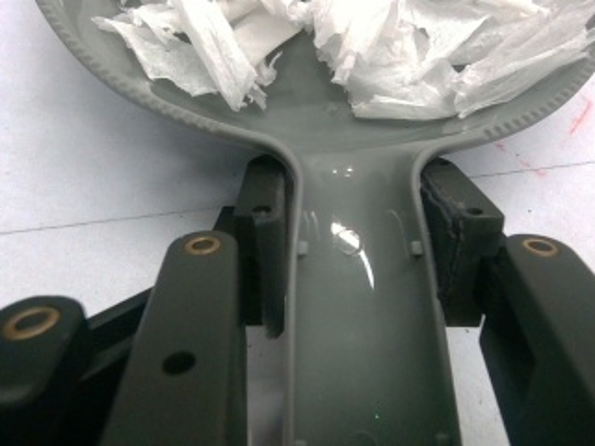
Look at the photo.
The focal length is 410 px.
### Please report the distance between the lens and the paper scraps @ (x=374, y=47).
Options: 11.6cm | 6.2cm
11.6cm

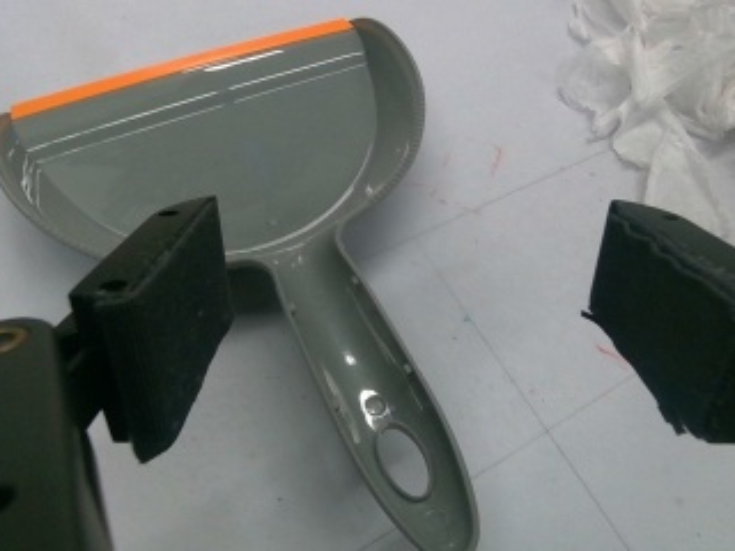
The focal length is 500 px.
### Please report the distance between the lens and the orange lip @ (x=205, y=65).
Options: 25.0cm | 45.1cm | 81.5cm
25.0cm

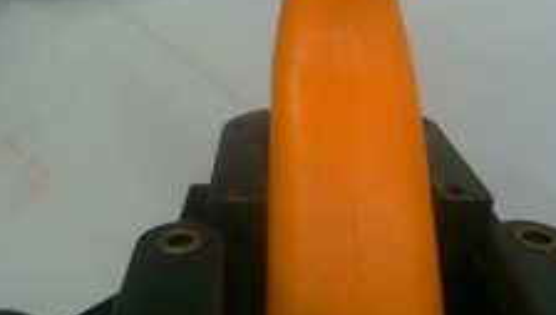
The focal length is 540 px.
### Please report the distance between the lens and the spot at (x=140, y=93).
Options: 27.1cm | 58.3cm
27.1cm

